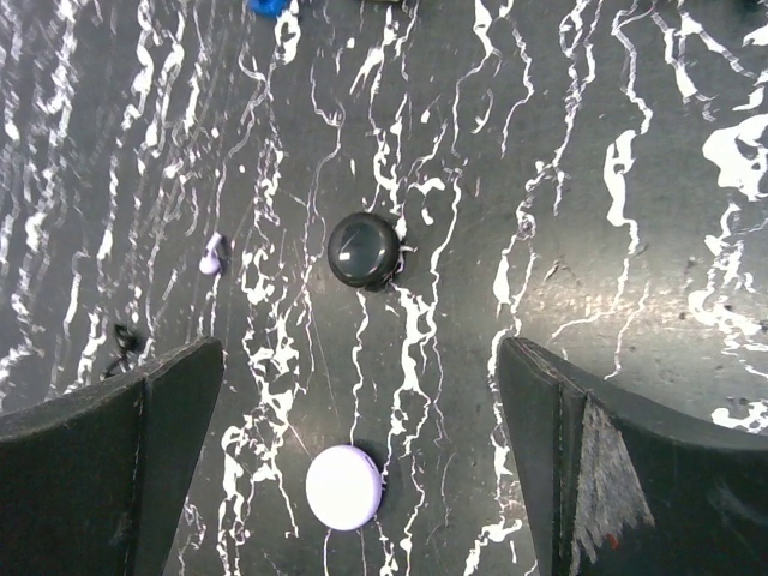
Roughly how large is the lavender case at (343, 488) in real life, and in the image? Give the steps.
Physical size ≈ 4.9 cm
Endpoints: (343, 445), (343, 531)
Size in pixels = 531 - 445 = 86 px
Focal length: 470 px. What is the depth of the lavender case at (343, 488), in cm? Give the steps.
Distance = focal length × physical size / size in pixels = 470 × 4.9 / 86 = 26.8 cm
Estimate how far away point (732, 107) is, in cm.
23.5
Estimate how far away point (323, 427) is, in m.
0.315
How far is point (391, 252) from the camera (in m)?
0.291
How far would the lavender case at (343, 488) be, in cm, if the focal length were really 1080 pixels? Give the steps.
Distance = focal length × physical size / size in pixels = 1080 × 4.9 / 86 = 61.5 cm
